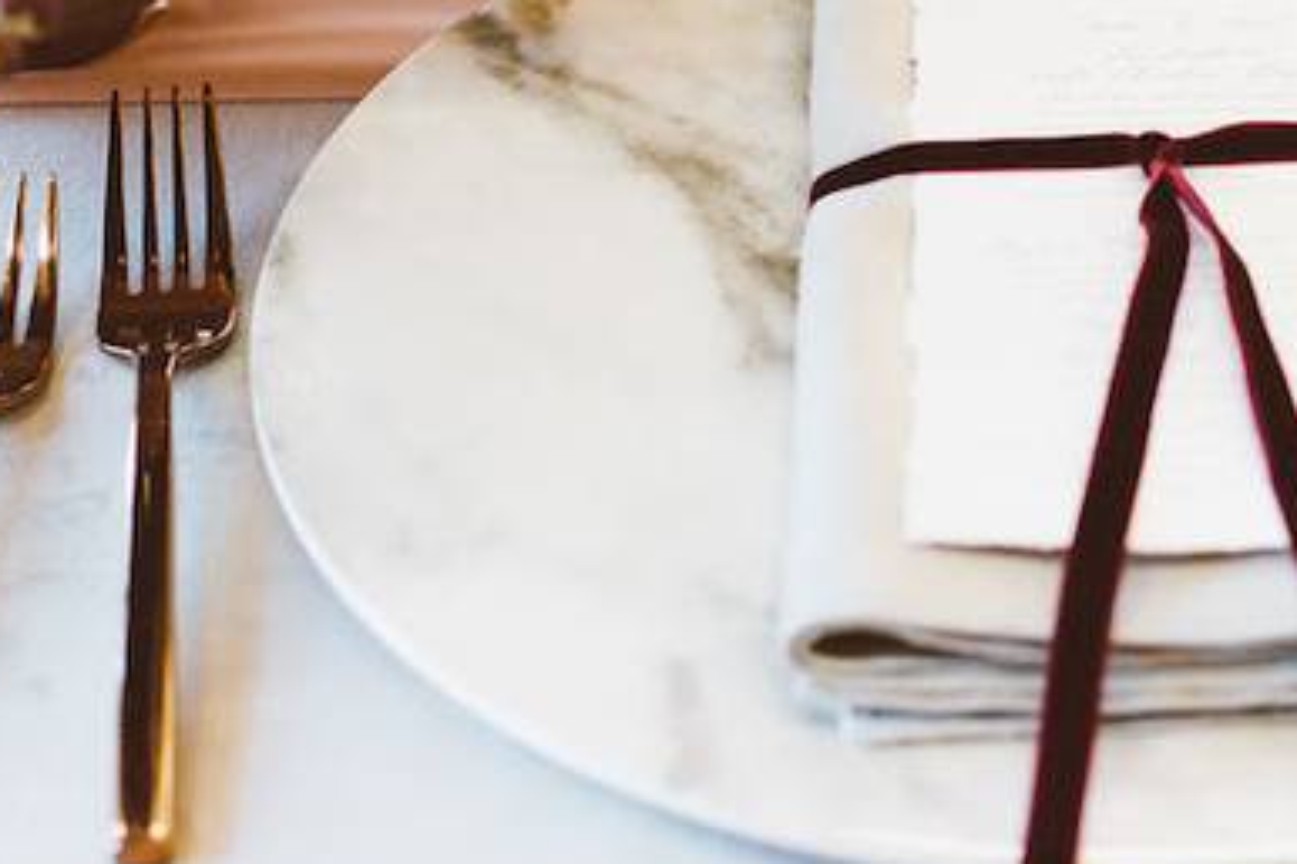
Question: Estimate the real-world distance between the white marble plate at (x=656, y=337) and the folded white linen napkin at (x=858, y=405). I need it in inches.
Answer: ~2.5 inches.

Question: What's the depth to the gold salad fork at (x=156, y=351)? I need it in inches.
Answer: ~36.2 inches.

